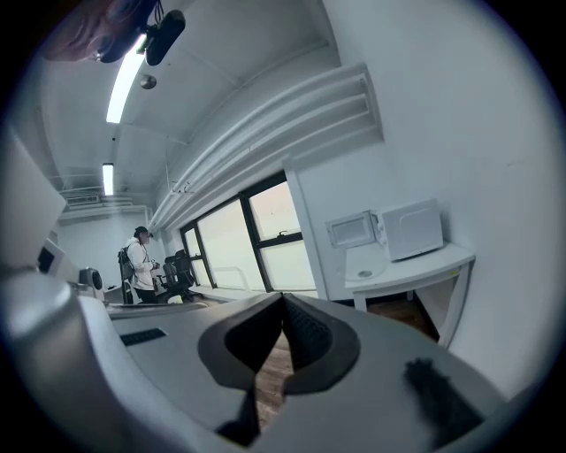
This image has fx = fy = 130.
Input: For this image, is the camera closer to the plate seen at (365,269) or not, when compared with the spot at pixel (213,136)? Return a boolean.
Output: True
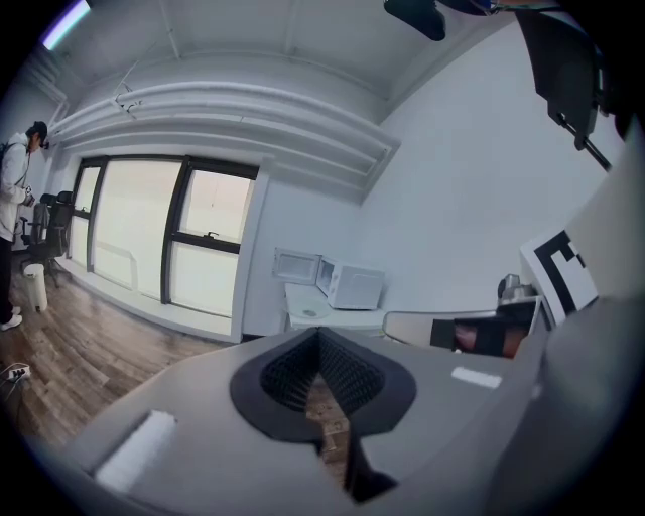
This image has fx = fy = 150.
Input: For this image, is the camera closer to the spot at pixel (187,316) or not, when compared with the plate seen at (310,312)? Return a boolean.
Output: False
